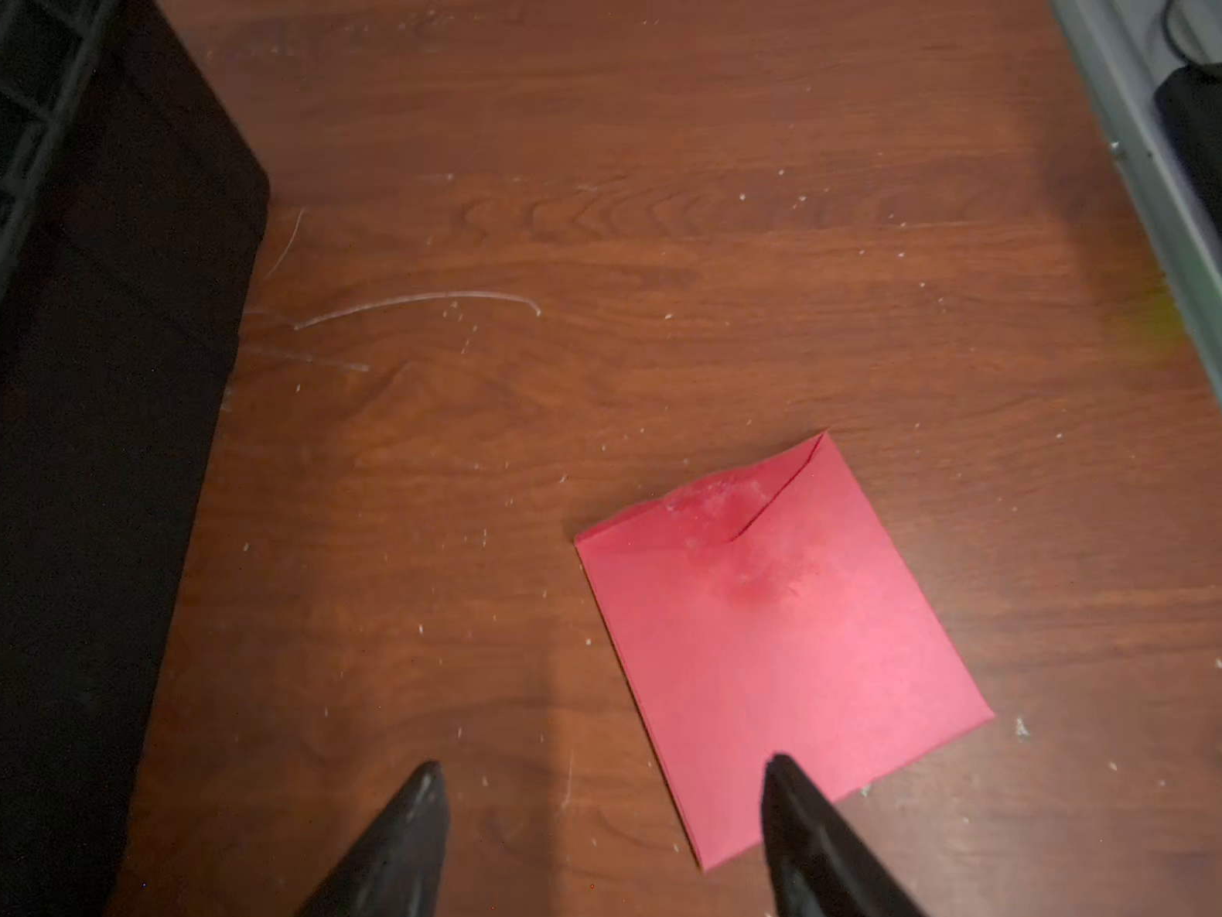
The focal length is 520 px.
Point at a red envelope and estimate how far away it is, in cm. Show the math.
Pixel: (779, 640)
Edge pixels: (638, 704), (905, 566)
Size in the image = √((905 - 638)² + (704 - 566)²) = 301 px
Physical size ≈ 11.2 cm
Depth = focal length · physical size / size in the image = 520 · 11.2 / 301 = 19.3 cm
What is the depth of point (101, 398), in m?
0.180
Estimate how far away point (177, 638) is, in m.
0.202
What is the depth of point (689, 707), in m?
0.185
